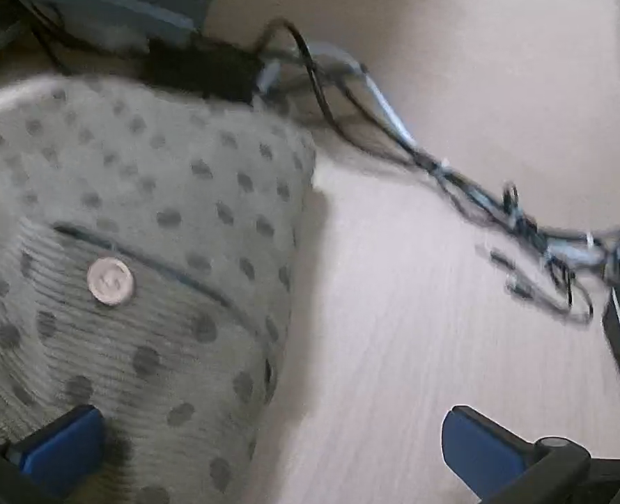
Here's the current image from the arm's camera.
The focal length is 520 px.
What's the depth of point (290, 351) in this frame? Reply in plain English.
In this image, the depth of point (290, 351) is roughly 26.2 centimetres.
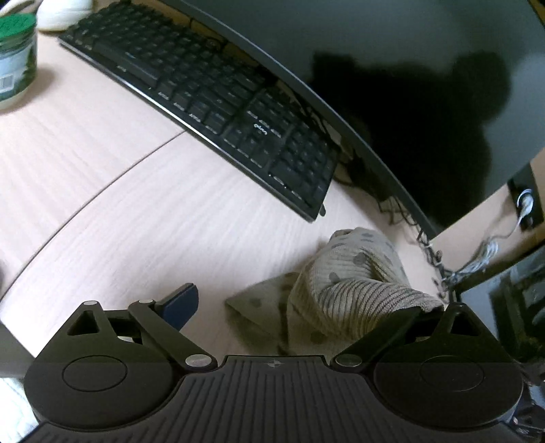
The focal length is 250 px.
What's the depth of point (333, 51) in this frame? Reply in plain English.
In this image, the depth of point (333, 51) is roughly 25.5 centimetres.
